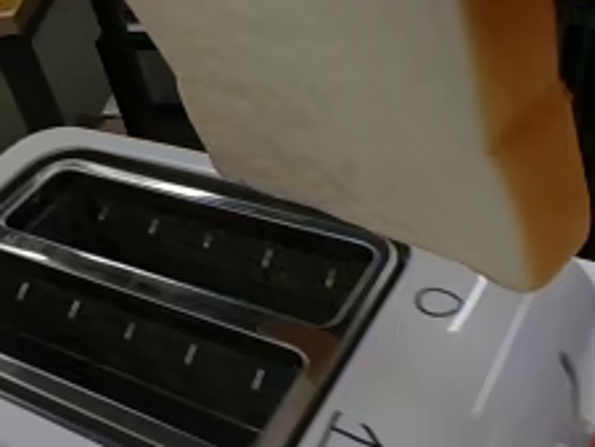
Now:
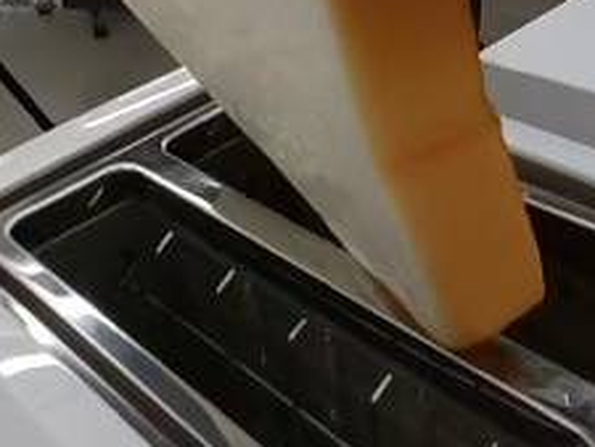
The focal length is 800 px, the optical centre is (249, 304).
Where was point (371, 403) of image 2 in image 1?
[187, 365]
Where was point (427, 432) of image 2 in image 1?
[223, 374]
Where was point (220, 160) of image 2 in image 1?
[49, 221]
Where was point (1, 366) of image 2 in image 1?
out of view
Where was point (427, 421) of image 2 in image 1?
[221, 368]
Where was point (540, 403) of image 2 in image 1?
[275, 338]
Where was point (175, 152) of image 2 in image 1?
[13, 225]
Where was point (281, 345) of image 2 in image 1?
[124, 344]
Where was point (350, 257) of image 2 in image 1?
[153, 276]
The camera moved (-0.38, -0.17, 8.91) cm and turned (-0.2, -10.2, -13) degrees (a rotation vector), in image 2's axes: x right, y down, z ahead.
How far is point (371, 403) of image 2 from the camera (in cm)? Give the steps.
Same point in image 1: (187, 365)
Lens distortion: small
With the camera's turn undone = (187, 365) rotated by (0.2, 10.2, 13) degrees = (317, 363)
Disparity in x = 317 - 371 = -54 px
Pixels from centre = 317 - 249 = 68 px
Depth = (focal length * move right - pixels from centre * move ahead) / disparity = (800 * (-0.38) - 68 * 8.91) / (-54) = (-304 - 605.88) / (-54) = -909.88 / (-54) = 16.8 cm
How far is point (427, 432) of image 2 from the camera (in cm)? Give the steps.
Same point in image 1: (223, 374)
Lens distortion: small
With the camera's turn undone = (223, 374) rotated by (0.2, 10.2, 13) degrees = (350, 380)
Disparity in x = 350 - 427 = -77 px
Pixels from centre = 350 - 249 = 101 px
Depth = (focal length * move right - pixels from centre * move ahead) / disparity = (800 * (-0.38) - 101 * 8.91) / (-77) = (-304 - 899.91) / (-77) = -1203.91 / (-77) = 15.6 cm
